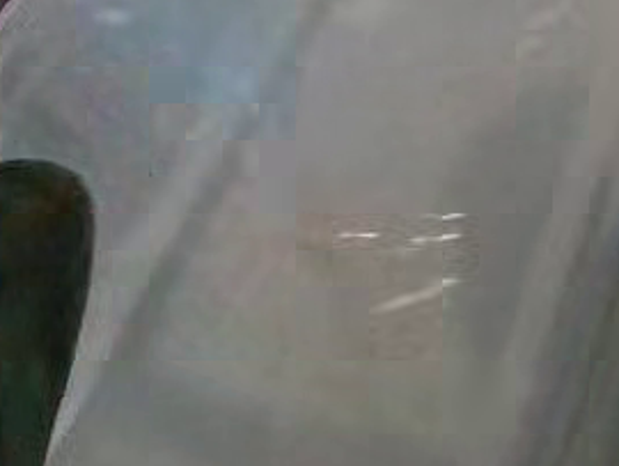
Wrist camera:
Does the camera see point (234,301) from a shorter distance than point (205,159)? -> Yes
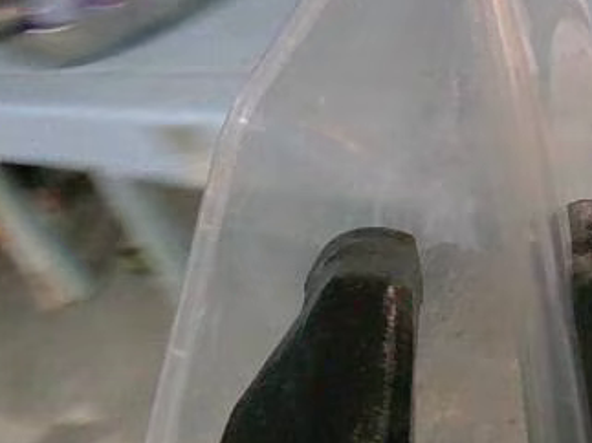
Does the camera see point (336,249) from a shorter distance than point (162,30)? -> Yes
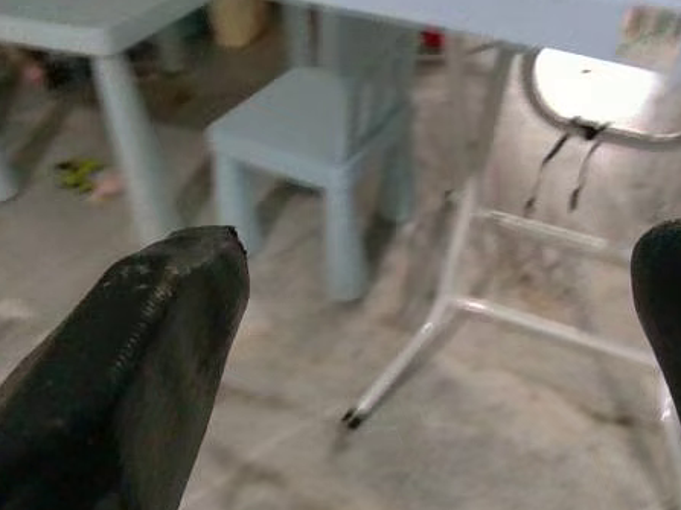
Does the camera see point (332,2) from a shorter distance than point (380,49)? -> Yes
